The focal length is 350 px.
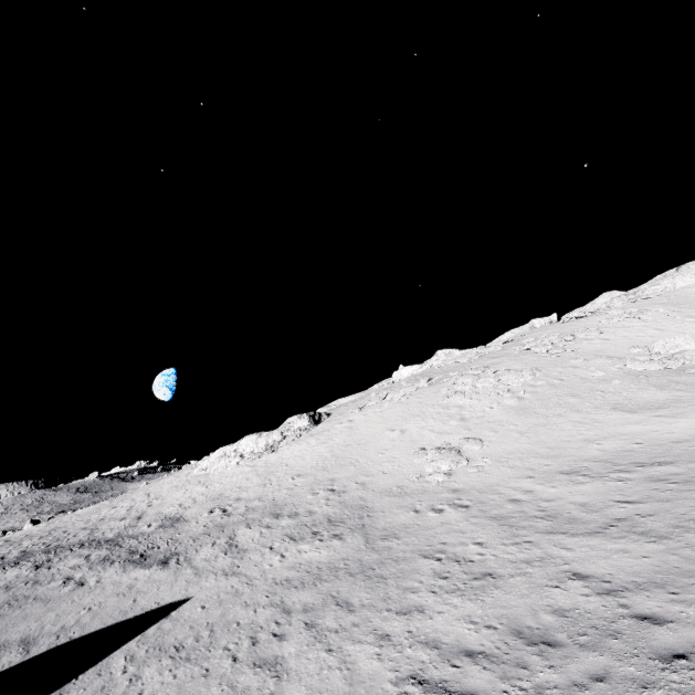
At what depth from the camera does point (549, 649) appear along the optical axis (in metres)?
7.36

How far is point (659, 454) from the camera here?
15103 mm

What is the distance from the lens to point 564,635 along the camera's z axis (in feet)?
24.9

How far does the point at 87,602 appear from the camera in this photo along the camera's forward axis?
48.4 feet

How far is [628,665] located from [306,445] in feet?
95.6

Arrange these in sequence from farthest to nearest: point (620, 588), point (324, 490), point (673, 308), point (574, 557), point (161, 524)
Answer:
point (673, 308)
point (161, 524)
point (324, 490)
point (574, 557)
point (620, 588)

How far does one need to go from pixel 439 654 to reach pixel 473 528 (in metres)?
6.15

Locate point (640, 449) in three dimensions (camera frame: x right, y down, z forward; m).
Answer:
(13.37, 4.70, 16.08)

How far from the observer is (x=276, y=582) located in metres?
13.4

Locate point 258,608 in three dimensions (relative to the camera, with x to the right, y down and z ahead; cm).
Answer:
(-305, 895, 1200)

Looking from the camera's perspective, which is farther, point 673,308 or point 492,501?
point 673,308

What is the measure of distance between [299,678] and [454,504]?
9712mm

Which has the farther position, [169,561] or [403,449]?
[403,449]

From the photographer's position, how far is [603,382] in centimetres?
2472

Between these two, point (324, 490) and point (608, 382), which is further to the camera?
point (608, 382)

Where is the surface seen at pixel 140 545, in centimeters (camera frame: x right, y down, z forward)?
(-1203, 1159, 2052)

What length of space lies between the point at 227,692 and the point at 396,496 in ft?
37.6

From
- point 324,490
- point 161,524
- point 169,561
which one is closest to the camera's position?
point 169,561

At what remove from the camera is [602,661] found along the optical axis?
6.73 m

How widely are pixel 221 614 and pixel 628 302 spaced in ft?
191

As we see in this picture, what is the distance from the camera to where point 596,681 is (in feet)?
20.9

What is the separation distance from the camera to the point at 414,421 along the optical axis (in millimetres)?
29112

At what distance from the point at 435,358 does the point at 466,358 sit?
947cm
